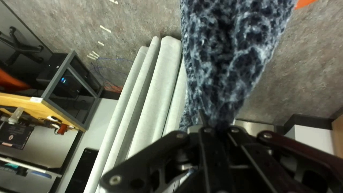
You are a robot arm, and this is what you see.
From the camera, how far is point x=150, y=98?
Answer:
5.2 feet
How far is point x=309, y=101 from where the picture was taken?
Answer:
7.5 feet
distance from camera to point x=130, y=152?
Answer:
4.8 feet
